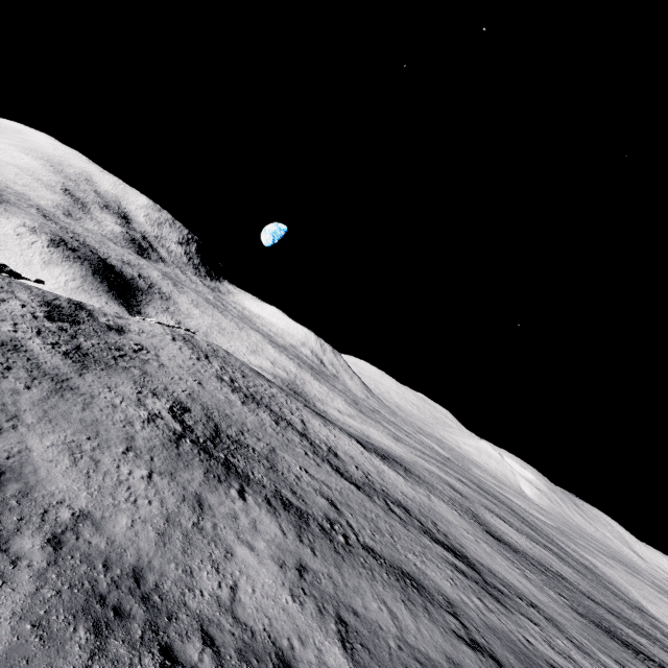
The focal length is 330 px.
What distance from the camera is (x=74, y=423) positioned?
41.5 feet

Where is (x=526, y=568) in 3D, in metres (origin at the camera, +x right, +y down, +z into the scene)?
(20.43, 24.86, 35.44)

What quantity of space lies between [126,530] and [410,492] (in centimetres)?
3491

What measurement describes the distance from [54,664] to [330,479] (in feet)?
68.3

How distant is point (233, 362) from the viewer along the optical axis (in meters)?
48.7

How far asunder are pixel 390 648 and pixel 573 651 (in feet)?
56.5

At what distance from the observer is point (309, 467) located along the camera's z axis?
25000mm

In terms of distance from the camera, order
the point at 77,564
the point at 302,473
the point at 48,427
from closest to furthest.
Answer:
the point at 77,564 → the point at 48,427 → the point at 302,473

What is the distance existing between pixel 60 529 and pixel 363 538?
14101 millimetres

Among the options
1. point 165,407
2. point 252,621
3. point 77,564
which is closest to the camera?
point 77,564

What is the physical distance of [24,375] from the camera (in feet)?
46.3

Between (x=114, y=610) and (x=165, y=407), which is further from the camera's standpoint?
(x=165, y=407)

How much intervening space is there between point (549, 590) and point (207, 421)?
117 ft

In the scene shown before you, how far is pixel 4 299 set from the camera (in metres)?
21.3

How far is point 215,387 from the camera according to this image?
31.0 m

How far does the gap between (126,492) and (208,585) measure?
3.95 metres

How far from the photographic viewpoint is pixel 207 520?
37.9 feet

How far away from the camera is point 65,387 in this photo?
15.2 m

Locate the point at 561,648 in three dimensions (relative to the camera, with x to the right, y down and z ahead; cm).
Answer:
(1273, 1765, 1873)

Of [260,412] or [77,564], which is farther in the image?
[260,412]

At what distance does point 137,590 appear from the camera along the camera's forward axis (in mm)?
7648

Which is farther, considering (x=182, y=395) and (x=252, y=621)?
(x=182, y=395)

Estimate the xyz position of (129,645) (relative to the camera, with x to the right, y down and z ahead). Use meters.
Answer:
(-3.88, 5.93, 6.36)
